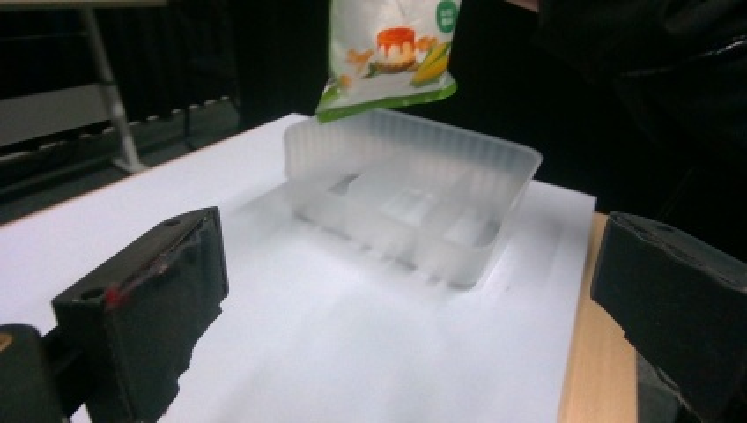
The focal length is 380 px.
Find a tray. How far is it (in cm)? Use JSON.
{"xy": [414, 203], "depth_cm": 45.8}
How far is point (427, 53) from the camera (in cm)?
29.4
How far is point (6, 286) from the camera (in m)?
0.311
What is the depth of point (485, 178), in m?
0.421
